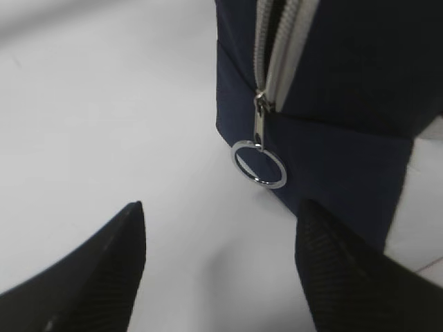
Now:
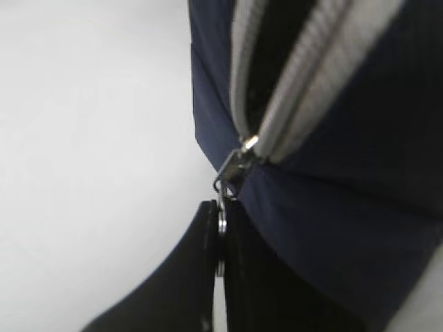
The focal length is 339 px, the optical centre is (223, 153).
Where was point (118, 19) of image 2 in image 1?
[137, 45]
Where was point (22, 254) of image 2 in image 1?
[74, 232]
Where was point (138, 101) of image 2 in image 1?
[161, 108]
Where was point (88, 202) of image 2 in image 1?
[127, 188]
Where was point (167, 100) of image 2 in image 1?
[185, 105]
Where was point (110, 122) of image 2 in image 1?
[139, 125]
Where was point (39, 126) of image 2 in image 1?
[79, 133]
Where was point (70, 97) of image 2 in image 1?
[103, 109]
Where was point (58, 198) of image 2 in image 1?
[100, 187]
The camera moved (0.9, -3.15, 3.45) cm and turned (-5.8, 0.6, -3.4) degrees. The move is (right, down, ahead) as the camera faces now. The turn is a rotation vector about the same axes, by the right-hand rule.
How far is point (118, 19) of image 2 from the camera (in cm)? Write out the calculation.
Match in image 1: (137, 45)
Lens distortion: small
Corrected for the turn = (137, 45) rotated by (5.8, -0.6, 3.4) degrees = (138, 0)
Disparity in x = 138 - 118 = 20 px
Pixels from centre = 138 - 223 = -85 px
Depth = (focal length * move right - pixels from centre * move ahead) / disparity = (339 * 0.9 - (-85) * 3.45) / 20 = (305.1 - (-293.25)) / 20 = 598.35 / 20 = 29.9 cm
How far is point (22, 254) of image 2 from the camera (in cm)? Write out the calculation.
Match in image 1: (74, 232)
Lens distortion: small
Corrected for the turn = (74, 232) rotated by (5.8, -0.6, 3.4) degrees = (69, 188)
Disparity in y = 188 - 254 = -66 px
Pixels from centre = 188 - 153 = 35 px
Depth = (focal length * move down - pixels from centre * move ahead) / disparity = (339 * (-3.15) - 35 * 3.45) / (-66) = (-1067.85 - 120.75) / (-66) = -1188.6 / (-66) = 18.0 cm
